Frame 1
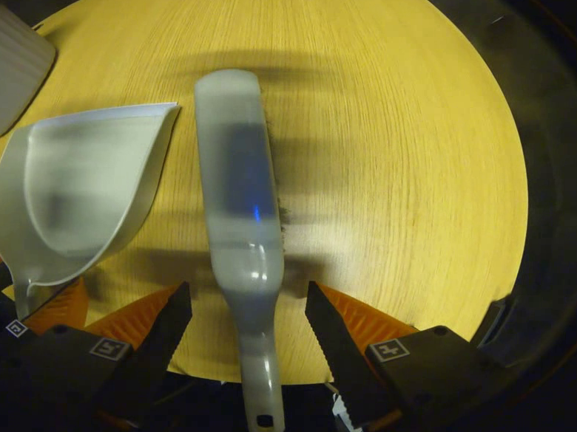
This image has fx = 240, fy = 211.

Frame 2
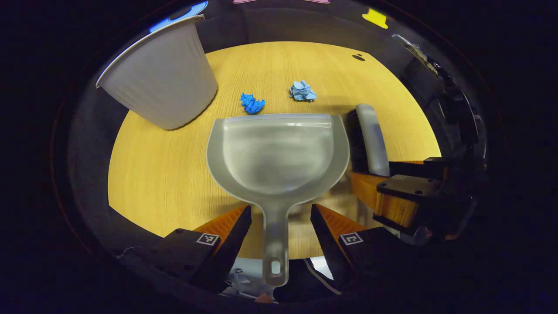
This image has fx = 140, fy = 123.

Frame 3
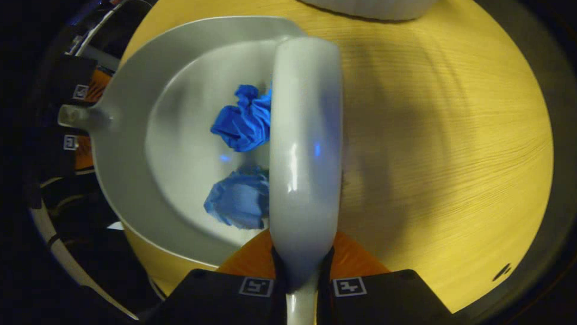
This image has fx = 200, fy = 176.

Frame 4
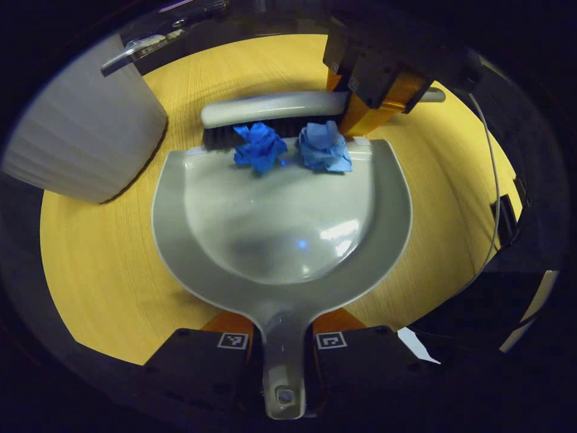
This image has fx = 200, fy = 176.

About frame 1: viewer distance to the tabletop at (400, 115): 18.6 cm
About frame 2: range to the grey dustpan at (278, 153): 18.3 cm
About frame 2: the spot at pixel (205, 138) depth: 20.5 cm
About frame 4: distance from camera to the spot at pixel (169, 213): 12.8 cm
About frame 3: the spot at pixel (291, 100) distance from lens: 9.3 cm
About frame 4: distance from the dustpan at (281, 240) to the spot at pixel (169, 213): 9.2 cm
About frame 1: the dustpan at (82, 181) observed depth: 15.4 cm
